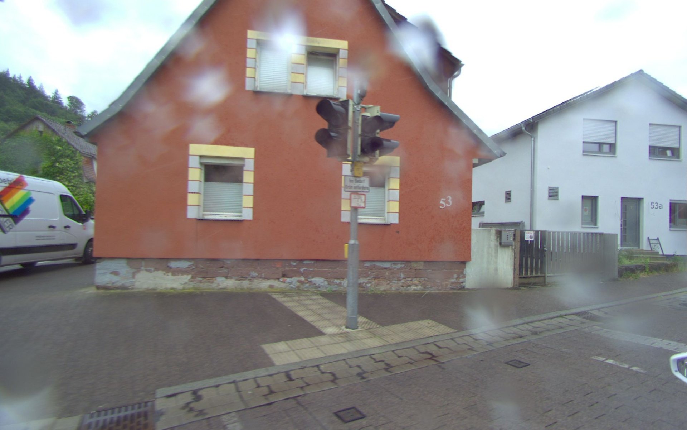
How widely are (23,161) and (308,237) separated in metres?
33.8

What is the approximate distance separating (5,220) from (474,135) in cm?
1073

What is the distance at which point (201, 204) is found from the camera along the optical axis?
7218mm

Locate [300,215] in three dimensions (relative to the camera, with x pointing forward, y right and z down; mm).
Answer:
(7226, -929, -44)

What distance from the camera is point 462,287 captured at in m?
7.88

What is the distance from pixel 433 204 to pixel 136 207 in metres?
6.02

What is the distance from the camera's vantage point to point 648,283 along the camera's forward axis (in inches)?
379

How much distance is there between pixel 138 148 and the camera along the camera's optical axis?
22.1 feet

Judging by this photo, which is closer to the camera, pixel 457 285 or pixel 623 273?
pixel 457 285

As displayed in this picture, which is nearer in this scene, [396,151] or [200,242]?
[200,242]

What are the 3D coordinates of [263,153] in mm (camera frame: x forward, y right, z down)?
(7068, -1660, -1230)

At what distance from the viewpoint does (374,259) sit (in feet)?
24.7

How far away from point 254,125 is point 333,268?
322cm

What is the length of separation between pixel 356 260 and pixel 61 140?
32.9 m

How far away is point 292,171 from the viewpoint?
23.7ft

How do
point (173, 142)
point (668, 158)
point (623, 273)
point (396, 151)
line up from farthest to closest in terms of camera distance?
point (668, 158)
point (623, 273)
point (396, 151)
point (173, 142)

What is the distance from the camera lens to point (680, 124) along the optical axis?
50.5ft

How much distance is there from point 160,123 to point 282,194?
104 inches

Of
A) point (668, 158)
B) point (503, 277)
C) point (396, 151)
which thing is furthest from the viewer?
point (668, 158)

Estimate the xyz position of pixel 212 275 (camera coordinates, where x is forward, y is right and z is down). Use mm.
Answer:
(6962, -2647, 1101)

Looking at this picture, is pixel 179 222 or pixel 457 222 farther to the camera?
pixel 457 222

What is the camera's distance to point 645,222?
15072mm

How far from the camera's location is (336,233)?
289 inches
